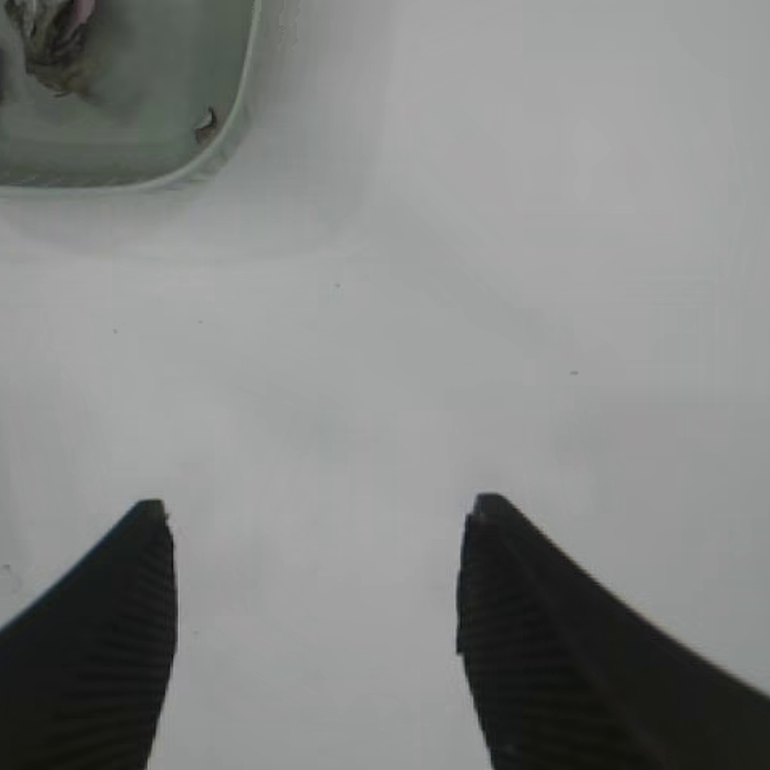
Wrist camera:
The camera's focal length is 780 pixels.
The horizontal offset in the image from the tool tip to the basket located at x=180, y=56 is 2 in left.
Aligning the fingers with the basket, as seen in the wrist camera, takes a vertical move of 2 in up.
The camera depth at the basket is 12 in.
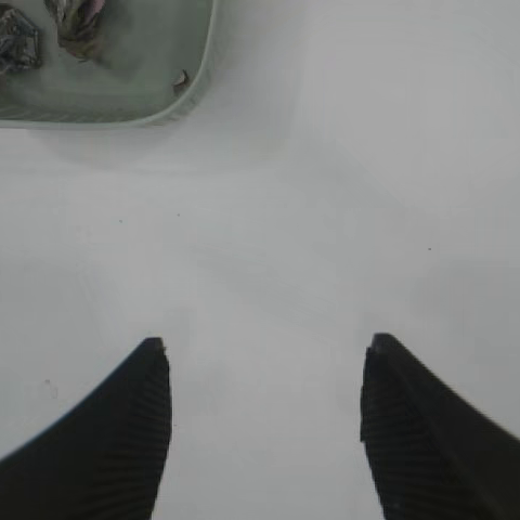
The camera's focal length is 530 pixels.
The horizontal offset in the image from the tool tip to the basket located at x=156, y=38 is 2 in left.
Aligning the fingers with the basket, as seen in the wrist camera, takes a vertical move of 2 in up.
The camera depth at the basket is 12 in.
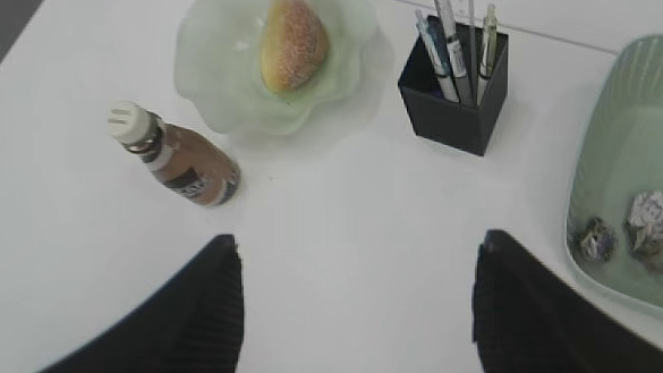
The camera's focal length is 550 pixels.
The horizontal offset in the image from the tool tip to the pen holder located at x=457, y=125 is 4 in right.
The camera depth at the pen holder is 19 in.
